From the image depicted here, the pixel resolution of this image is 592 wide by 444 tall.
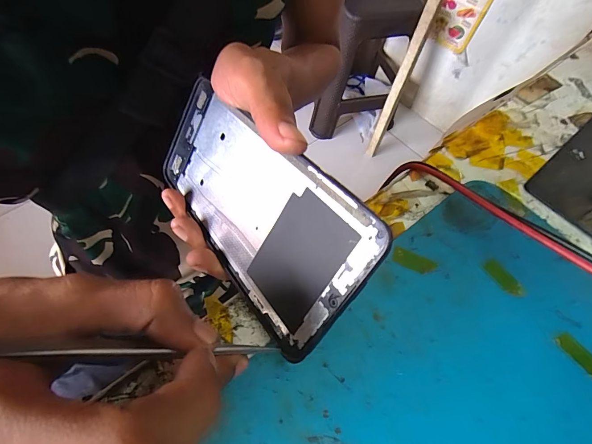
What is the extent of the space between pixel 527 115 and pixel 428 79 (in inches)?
55.46

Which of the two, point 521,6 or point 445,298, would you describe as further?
point 521,6

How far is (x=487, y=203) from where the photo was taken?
190mm

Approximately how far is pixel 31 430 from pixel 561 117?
1.138 ft

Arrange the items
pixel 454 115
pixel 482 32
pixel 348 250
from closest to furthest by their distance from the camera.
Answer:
pixel 348 250 < pixel 482 32 < pixel 454 115

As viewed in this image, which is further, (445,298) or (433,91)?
(433,91)

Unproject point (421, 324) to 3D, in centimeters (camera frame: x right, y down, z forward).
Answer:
(6.2, 5.2, 17.4)

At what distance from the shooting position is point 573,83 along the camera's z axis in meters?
0.291

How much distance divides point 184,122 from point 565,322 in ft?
0.795

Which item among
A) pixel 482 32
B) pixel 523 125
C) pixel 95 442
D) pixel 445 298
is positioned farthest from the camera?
pixel 482 32

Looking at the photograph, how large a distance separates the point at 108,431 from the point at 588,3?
1499 mm

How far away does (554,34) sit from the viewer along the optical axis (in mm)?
1132

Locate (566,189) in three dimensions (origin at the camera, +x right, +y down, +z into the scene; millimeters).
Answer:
(172, -21, 230)

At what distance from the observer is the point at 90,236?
325 mm

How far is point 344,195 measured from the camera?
0.431 feet

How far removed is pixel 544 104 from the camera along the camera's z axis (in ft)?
0.899

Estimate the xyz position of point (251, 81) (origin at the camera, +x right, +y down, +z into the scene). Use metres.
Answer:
(-0.021, -0.065, 0.155)

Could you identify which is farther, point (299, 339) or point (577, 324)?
point (577, 324)

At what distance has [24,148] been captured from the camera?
199mm

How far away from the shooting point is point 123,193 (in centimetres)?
28.8

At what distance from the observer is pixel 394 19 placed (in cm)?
142.2

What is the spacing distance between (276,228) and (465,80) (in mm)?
1541
